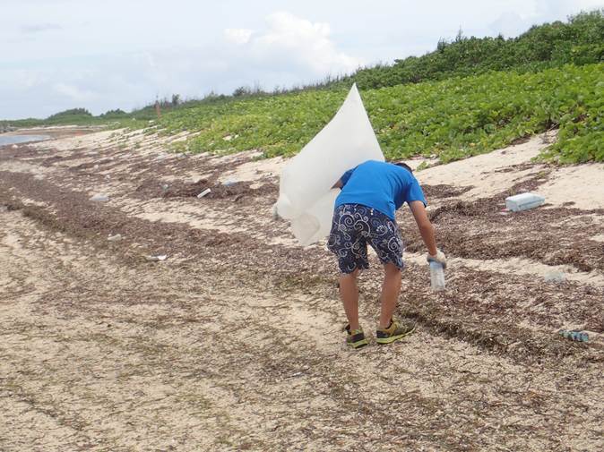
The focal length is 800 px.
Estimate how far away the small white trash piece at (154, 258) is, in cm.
991.8
